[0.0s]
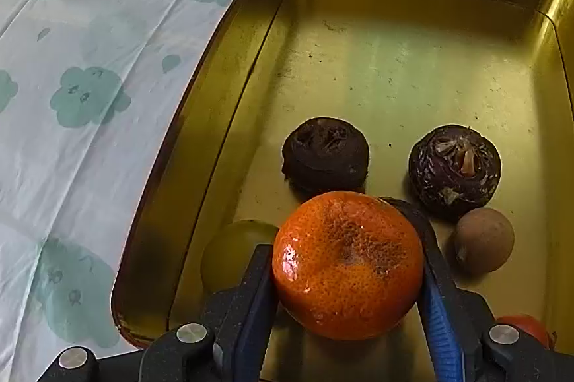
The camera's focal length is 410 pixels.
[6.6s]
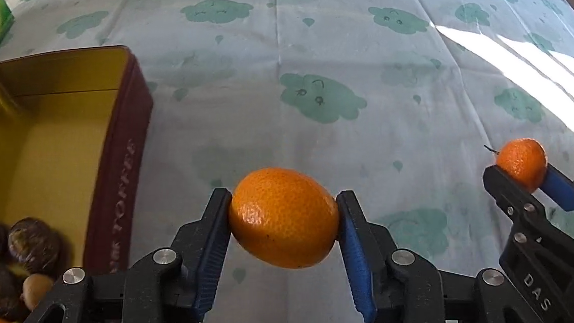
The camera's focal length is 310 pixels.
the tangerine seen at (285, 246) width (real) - 3.8 cm
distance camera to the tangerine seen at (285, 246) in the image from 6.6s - 9.4 cm
